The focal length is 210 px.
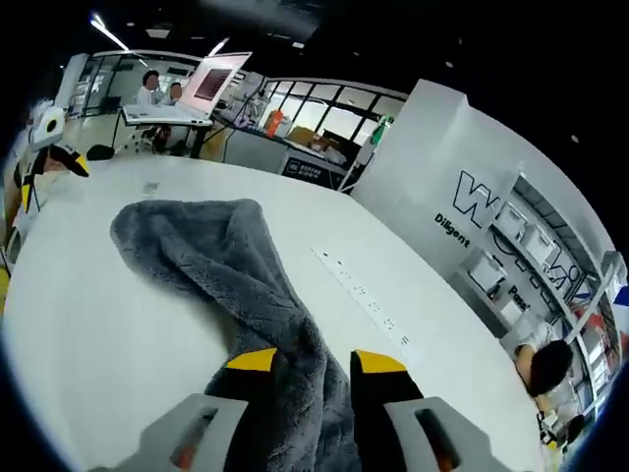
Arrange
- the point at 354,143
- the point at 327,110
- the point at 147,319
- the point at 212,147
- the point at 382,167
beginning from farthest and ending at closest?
the point at 327,110 > the point at 354,143 > the point at 382,167 > the point at 212,147 > the point at 147,319

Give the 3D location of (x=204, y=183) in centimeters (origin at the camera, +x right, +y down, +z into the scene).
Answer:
(-27.6, -17.2, 44.2)

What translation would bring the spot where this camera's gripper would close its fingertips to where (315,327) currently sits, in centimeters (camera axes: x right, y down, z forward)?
(-1.1, 1.7, 6.4)

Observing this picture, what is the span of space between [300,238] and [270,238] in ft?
0.30

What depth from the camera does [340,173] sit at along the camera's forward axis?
2.50 metres

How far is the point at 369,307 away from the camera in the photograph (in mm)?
357

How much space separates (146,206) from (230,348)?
270 mm

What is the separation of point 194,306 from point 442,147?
2664 mm

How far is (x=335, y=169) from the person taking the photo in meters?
2.41

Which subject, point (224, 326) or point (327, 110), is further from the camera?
point (327, 110)

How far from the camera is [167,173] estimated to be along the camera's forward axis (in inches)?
15.52

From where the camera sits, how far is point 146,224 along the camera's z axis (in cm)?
22.9

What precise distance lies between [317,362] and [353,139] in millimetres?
3903

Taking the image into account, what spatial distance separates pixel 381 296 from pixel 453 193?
7.102ft

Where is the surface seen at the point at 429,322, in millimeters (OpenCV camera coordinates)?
(268, 163, 417)

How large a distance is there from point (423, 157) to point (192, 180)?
2448 mm

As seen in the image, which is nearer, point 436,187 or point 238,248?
point 238,248

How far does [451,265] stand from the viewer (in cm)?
190.5

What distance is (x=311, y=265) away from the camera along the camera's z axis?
382mm

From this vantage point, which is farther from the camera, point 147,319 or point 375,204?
point 375,204

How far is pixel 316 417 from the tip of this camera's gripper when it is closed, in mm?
72

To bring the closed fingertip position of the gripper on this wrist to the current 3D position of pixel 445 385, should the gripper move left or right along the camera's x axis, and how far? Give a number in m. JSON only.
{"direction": "right", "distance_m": 0.220}

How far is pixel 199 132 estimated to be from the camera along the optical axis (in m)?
0.57

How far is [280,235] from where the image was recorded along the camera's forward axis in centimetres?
41.3

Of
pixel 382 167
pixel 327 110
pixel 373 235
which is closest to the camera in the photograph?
pixel 373 235

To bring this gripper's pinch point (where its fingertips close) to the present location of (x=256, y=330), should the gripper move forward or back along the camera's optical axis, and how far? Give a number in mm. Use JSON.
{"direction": "forward", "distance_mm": 46}

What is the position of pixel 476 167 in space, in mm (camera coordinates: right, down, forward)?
(1800, -958, 1671)
